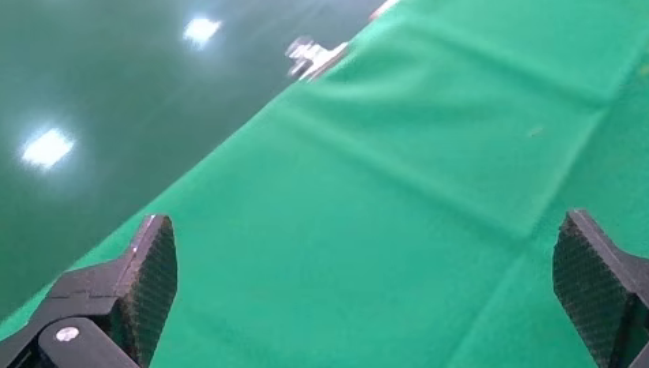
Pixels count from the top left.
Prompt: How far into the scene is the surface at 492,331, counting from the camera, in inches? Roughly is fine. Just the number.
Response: 21

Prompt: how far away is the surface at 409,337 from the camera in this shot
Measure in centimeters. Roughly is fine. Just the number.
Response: 52

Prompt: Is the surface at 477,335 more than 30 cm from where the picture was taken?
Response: yep

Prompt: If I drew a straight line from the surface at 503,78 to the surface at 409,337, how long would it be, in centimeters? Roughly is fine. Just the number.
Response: 40

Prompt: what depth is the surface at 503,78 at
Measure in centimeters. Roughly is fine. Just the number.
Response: 76

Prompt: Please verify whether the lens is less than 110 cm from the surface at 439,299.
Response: yep

